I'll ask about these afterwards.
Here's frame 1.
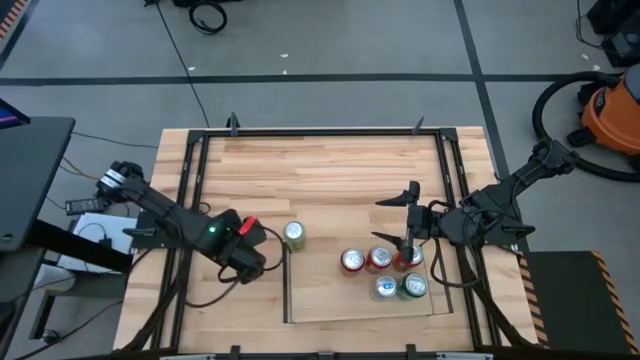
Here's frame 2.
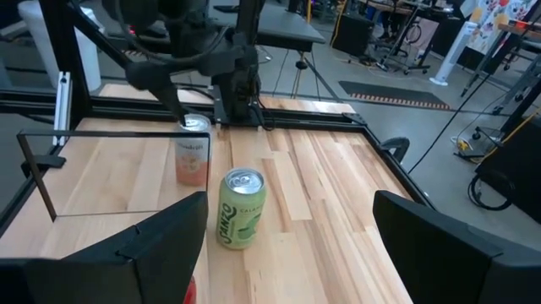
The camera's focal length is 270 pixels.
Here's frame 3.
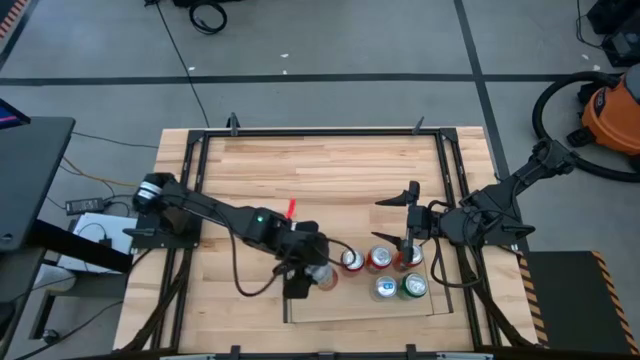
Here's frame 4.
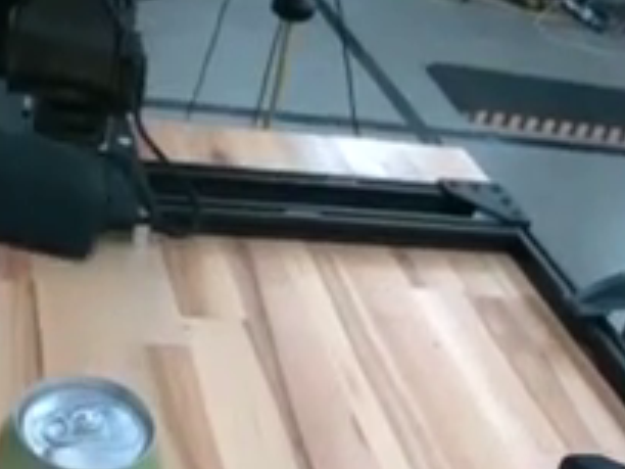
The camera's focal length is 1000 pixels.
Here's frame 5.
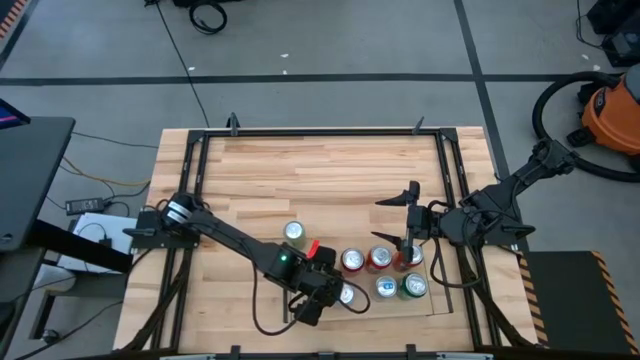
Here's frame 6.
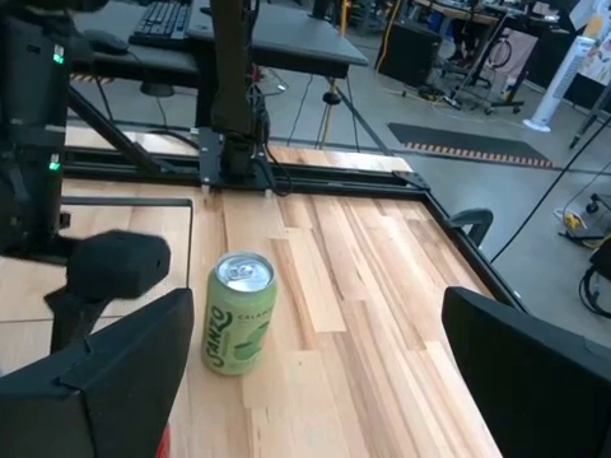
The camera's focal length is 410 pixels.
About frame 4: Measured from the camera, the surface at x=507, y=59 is 403 centimeters away.
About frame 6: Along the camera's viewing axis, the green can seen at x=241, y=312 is 36 centimeters out.
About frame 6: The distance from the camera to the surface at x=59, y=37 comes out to 22 centimeters.
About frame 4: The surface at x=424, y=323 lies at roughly 71 centimeters from the camera.
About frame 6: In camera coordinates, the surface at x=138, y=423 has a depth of 7 centimeters.
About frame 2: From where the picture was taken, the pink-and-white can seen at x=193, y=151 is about 46 centimeters away.
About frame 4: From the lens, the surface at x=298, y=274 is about 72 centimeters away.
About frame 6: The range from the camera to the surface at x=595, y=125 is 451 centimeters.
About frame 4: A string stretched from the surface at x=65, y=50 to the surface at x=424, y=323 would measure 31 centimeters.
